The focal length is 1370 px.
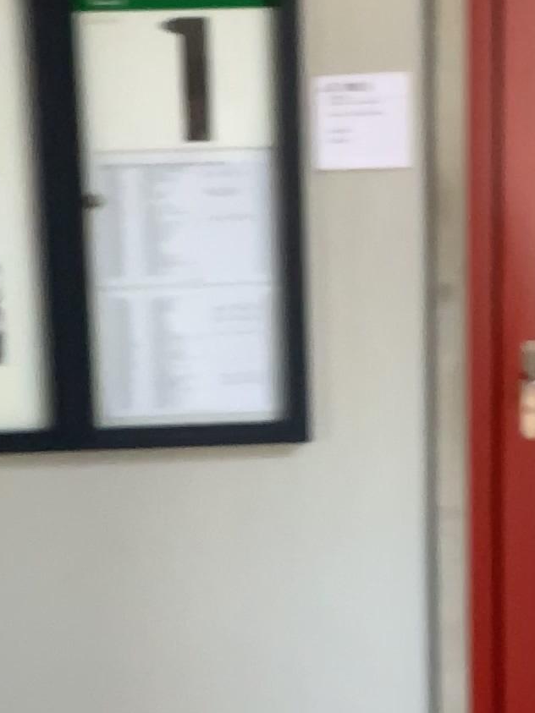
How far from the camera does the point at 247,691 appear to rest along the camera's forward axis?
326 cm

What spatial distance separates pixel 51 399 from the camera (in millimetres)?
3124

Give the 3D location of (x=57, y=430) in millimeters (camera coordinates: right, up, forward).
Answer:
(-478, -170, 3130)

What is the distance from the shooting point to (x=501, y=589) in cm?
330

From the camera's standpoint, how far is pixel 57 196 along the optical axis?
3039mm

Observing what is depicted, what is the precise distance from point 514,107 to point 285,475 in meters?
0.99

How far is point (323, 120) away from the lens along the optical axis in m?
3.00

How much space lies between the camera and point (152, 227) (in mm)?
3050

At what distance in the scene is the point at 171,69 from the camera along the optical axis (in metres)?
2.99

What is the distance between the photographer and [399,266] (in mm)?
3094

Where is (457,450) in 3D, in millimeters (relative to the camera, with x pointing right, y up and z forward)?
(445, -220, 3206)

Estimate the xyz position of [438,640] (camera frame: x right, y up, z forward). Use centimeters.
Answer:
(41, -68, 327)

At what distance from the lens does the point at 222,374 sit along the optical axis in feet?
10.3
